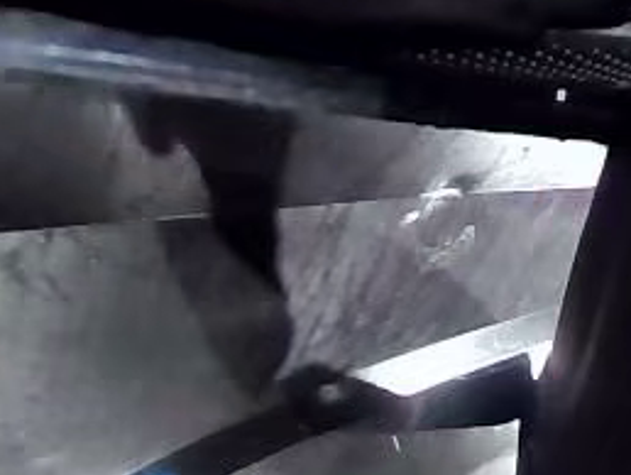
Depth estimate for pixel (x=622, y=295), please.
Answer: About 5.5 cm.
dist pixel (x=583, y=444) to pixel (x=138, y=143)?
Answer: About 5.1 cm.
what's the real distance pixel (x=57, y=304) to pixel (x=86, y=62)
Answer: About 3.3 cm.
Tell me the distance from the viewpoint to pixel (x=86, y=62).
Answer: About 6.7 cm.
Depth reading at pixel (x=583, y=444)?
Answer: About 6.2 cm.
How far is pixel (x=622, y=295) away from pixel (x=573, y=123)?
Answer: About 2.0 cm.
